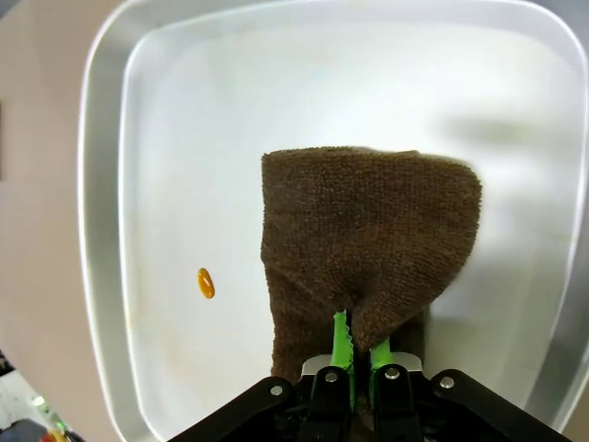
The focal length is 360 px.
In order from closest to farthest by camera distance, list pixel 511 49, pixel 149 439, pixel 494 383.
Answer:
pixel 511 49 → pixel 494 383 → pixel 149 439

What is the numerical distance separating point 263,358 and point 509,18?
207 mm

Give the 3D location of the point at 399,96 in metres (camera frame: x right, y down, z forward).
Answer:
(0.043, -0.052, 0.139)

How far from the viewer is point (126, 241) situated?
0.230 meters

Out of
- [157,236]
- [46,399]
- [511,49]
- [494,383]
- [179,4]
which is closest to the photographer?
[511,49]

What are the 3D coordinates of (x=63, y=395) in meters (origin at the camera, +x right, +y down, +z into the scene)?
(-0.294, 0.220, 0.355)

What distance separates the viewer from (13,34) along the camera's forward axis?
30.7 centimetres

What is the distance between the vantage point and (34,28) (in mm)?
276

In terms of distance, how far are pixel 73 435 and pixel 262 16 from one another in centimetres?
98.2

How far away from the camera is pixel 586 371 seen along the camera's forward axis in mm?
112

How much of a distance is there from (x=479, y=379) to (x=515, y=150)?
10.1 centimetres

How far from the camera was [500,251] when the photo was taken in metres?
0.129

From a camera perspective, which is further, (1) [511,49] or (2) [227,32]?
(2) [227,32]

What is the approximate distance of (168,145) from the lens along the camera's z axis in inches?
7.86

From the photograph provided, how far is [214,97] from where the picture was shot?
0.180 meters

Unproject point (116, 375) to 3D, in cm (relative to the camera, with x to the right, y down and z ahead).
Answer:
(-14.0, 12.1, 24.2)

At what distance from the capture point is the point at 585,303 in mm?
113

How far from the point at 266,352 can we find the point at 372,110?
5.33 inches

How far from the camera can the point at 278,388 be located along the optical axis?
0.305ft

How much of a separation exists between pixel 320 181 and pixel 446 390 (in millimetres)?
81

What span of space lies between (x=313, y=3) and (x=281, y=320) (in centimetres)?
14.4

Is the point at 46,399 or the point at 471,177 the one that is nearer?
the point at 471,177
